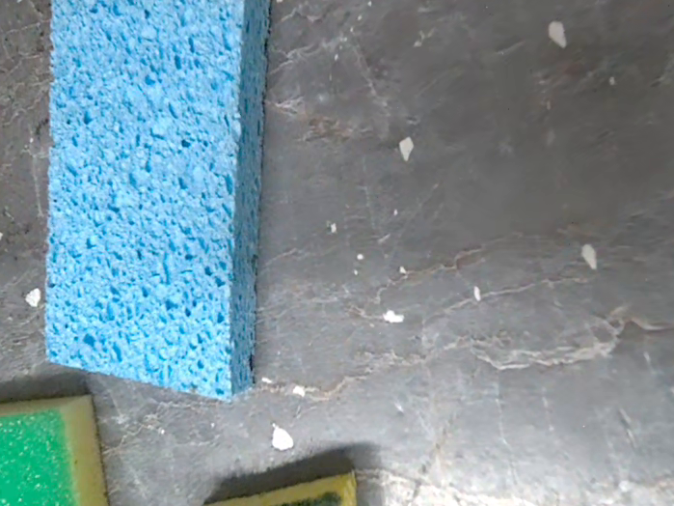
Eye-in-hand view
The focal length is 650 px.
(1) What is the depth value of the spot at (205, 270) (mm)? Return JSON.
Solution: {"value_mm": 205}
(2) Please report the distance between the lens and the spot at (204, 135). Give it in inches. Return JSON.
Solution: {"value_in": 7.9}
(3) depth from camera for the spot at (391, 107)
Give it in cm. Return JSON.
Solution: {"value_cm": 19.2}
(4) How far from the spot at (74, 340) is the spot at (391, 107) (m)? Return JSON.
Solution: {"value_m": 0.132}
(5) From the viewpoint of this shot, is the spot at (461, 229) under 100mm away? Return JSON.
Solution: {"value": false}
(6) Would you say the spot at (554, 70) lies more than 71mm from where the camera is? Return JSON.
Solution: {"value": true}
